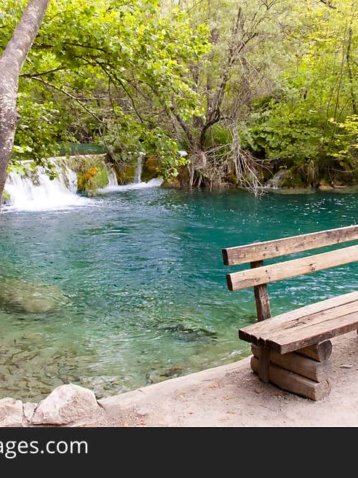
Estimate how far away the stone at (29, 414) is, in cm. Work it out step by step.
Edge pixels: (35, 403), (27, 424)
True span ≈ 16.9 cm
Span in pixels = √((35 − 27)² + (424 − 403)²) = 22 px
Focal length ≈ 480 px
Distance from the camera = focal length × true span ÷ span in pixels = 480 × 16.9 ÷ 22 = 368.7 cm
